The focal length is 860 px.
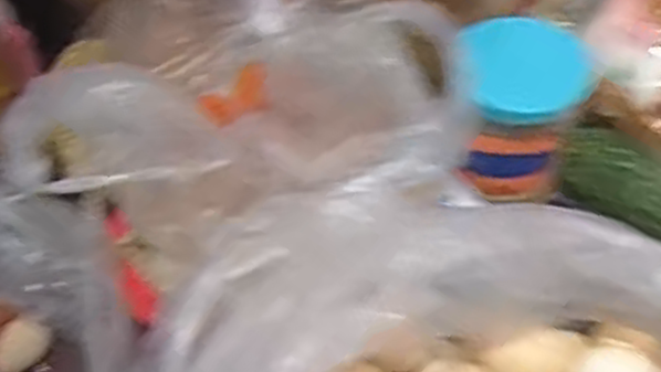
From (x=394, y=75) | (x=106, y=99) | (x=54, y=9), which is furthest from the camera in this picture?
(x=54, y=9)

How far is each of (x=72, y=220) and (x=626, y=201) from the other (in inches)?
13.83

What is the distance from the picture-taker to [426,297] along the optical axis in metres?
0.432

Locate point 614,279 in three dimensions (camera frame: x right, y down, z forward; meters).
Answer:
(0.146, 0.049, 0.457)

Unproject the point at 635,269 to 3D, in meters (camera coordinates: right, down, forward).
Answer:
(0.155, 0.044, 0.452)

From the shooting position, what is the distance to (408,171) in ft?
1.607

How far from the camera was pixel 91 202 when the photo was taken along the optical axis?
50.1 cm

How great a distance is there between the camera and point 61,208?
49.1 cm

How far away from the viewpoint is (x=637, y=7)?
573 millimetres

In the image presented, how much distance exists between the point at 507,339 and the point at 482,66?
16.9 cm

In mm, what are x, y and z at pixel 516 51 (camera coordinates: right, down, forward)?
(115, -83, 555)

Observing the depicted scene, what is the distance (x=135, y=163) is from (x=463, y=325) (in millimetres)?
193

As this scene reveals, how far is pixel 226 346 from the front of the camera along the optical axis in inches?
15.16

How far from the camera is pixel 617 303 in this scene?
1.523 ft

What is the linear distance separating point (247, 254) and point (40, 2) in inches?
13.48

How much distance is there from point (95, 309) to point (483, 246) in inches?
8.76

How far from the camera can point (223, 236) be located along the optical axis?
1.392 feet

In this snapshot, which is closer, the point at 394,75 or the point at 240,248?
the point at 240,248

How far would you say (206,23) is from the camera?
562mm

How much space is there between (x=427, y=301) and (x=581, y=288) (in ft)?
0.294

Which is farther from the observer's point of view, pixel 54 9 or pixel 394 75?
pixel 54 9

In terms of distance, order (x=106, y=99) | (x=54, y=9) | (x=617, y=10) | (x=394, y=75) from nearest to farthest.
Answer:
(x=106, y=99)
(x=394, y=75)
(x=617, y=10)
(x=54, y=9)

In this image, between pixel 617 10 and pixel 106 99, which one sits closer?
pixel 106 99
